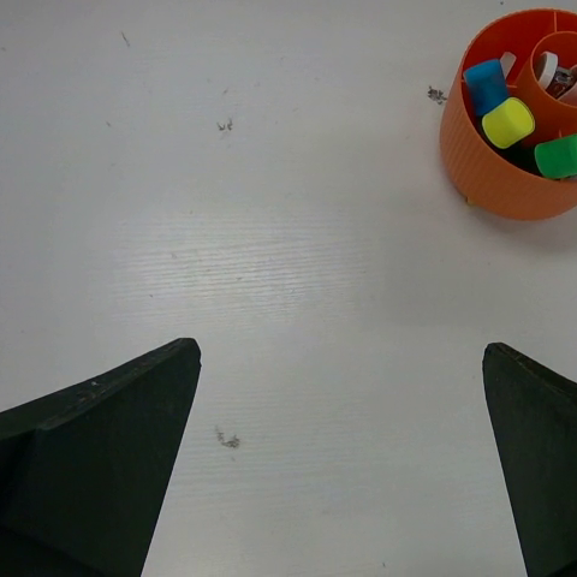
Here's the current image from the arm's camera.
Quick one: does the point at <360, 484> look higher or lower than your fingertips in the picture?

lower

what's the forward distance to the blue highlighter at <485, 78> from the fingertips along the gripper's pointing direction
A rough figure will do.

24cm

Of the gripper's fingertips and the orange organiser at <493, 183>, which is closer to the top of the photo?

the orange organiser at <493, 183>

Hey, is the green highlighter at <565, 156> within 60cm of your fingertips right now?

yes

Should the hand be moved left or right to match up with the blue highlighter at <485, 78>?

right

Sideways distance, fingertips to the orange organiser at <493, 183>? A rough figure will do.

11cm right

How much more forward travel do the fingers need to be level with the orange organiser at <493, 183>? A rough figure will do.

21cm

